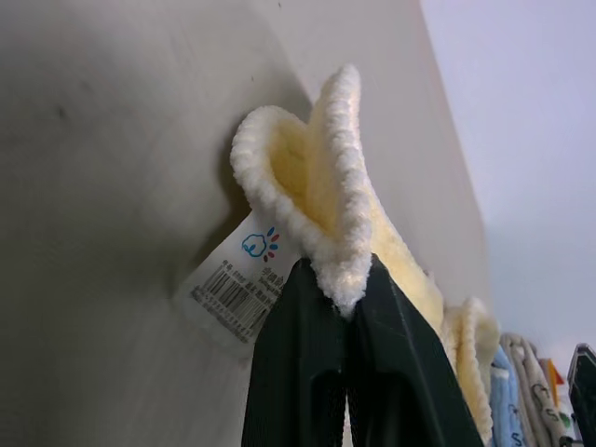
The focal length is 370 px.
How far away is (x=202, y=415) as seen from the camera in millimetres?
98

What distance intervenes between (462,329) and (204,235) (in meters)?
0.204

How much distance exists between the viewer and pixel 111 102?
85mm

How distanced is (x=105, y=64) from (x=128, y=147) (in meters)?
0.020

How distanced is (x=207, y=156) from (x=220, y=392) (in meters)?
0.068

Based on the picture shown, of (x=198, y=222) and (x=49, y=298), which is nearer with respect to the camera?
(x=49, y=298)

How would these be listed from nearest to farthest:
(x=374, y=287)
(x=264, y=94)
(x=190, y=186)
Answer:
(x=374, y=287) → (x=190, y=186) → (x=264, y=94)

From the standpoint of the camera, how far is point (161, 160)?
0.095m

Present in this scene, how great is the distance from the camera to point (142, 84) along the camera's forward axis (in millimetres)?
93

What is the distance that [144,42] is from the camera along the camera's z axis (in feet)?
0.311

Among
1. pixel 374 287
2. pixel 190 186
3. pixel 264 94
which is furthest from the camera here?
pixel 264 94

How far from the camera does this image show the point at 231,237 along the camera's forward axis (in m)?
0.106

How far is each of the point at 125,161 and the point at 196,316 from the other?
4.4 centimetres

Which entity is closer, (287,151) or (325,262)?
(325,262)

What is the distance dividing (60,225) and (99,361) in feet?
0.100

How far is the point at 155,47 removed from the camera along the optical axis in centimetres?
9.8

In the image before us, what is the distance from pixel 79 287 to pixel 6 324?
0.55 inches

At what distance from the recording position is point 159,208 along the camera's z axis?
0.093 metres

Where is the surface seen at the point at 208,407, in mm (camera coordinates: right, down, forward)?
(-25, 50, 99)

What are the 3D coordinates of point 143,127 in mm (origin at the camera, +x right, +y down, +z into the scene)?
(-39, -25, 92)

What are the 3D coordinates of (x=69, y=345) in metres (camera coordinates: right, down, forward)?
(-0.047, 0.025, 0.075)

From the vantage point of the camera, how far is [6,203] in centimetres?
6.6

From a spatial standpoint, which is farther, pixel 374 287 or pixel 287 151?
pixel 287 151
